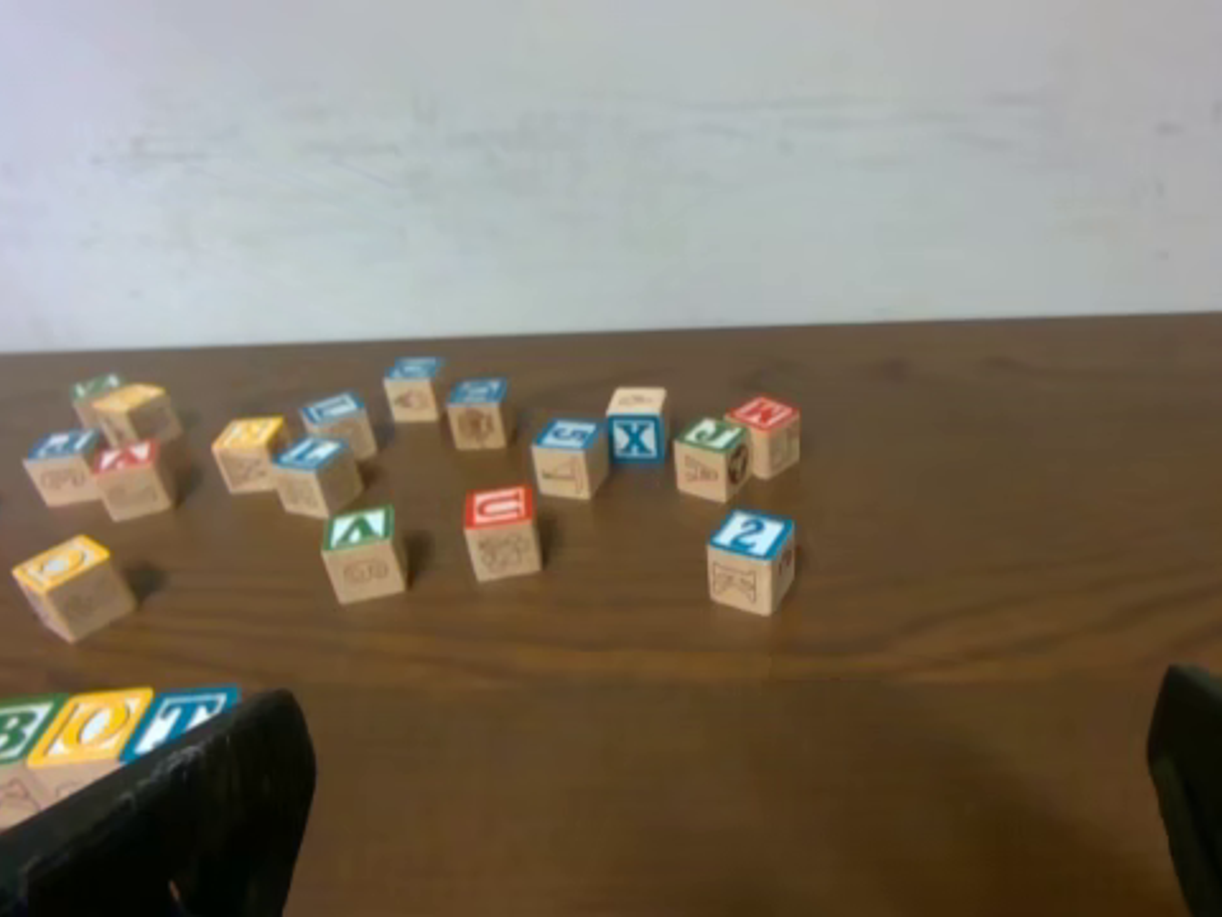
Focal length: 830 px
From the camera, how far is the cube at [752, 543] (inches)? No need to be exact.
14 inches
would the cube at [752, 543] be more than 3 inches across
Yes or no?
no
